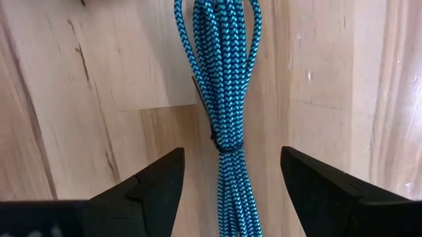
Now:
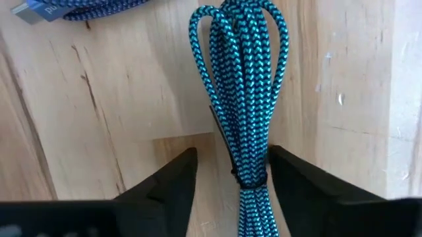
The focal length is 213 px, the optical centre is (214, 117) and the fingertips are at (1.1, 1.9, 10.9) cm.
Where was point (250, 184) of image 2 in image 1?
[227, 148]
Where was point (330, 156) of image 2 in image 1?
[301, 129]
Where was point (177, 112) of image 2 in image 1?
[163, 85]
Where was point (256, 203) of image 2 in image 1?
[233, 166]
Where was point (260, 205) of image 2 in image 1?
[236, 168]
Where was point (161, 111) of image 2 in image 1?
[148, 84]
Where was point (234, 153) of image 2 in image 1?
[213, 120]
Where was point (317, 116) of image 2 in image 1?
[289, 91]
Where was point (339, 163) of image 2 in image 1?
[310, 136]
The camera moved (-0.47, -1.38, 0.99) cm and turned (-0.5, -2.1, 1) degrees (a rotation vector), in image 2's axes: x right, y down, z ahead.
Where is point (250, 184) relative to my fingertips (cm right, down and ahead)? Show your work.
Same point in image 1: (227, 148)
Lens distortion: small
With the camera's turn undone = (227, 148) rotated by (0.5, 2.1, -1) degrees = (235, 146)
Parallax in y = 146 - 184 = -38 px
Pixels from centre = 146 - 117 = 29 px
Depth = (focal length * move down - pixels from centre * move ahead) / parallax = (213 * (-1.38) - 29 * 0.99) / (-38) = (-293.94 - 28.71) / (-38) = -322.65 / (-38) = 8.5 cm
Right of the camera = (x - centre x) * depth / focal length = (250 - 214) * 8.5 / 213 = 1.4 cm
Down from the camera = (y - centre y) * depth / focal length = (184 - 117) * 8.5 / 213 = 2.7 cm
From the fingertips = (right, down, depth) - fingertips = (1.4, 2.7, 8.5) - (1.1, 1.9, 10.9) = (0.3, 0.8, -2.4) cm
Would closing now pinch that exact spot? maybe
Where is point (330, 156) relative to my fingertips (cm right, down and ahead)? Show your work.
Same point in image 1: (301, 129)
Lens distortion: small
With the camera's turn undone = (301, 129) rotated by (0.5, 2.1, -1) degrees = (310, 126)
Parallax in y = 126 - 156 = -30 px
Pixels from centre = 126 - 117 = 9 px
Depth = (focal length * move down - pixels from centre * move ahead) / parallax = (213 * (-1.38) - 9 * 0.99) / (-30) = (-293.94 - 8.91) / (-30) = -302.85 / (-30) = 10.1 cm
Right of the camera = (x - centre x) * depth / focal length = (330 - 214) * 10.1 / 213 = 5.5 cm
Down from the camera = (y - centre y) * depth / focal length = (156 - 117) * 10.1 / 213 = 1.8 cm
From the fingertips = (right, down, depth) - fingertips = (5.5, 1.8, 10.1) - (1.1, 1.9, 10.9) = (4.4, -0.1, -0.8) cm
Would closing now pinch that exact spot? maybe
